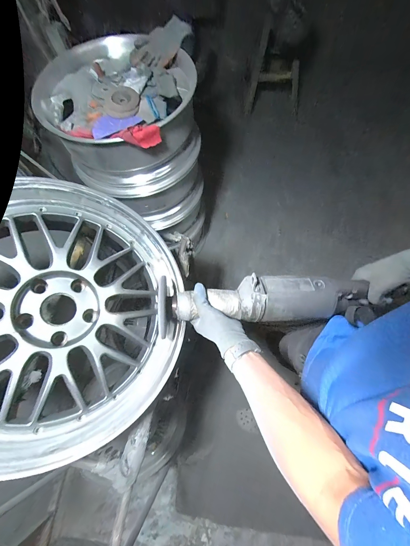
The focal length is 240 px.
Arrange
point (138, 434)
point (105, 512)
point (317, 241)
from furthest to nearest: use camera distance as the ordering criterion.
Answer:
point (317, 241) > point (105, 512) > point (138, 434)

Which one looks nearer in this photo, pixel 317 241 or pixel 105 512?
pixel 105 512

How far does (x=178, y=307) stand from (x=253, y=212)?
3.717 feet

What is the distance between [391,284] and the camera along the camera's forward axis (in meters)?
0.473

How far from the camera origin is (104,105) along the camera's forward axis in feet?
2.155

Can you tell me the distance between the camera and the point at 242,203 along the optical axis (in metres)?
1.459

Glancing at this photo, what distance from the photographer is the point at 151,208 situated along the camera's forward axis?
92.9cm

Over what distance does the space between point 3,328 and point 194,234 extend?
977 millimetres

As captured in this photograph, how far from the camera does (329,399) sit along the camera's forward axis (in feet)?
1.159

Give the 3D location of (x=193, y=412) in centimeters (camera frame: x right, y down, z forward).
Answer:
(-5.3, 65.9, 110.9)

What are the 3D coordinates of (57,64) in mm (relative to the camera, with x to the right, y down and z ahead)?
(-480, -681, 767)

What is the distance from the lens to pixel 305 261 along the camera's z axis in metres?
1.418

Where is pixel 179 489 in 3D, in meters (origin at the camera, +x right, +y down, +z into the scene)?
(-0.109, 0.928, 1.006)

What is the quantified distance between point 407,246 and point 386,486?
181.3 cm

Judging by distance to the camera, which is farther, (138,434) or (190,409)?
(190,409)

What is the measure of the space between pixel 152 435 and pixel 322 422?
2.673ft

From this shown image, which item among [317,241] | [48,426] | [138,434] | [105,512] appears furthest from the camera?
[317,241]

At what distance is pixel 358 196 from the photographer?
1523mm

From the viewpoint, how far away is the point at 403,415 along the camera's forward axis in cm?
19.3

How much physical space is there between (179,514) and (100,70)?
5.445 ft

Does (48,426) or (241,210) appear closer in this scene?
(48,426)

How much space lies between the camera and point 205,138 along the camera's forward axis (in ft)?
6.062

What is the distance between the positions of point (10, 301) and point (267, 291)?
1.561 ft
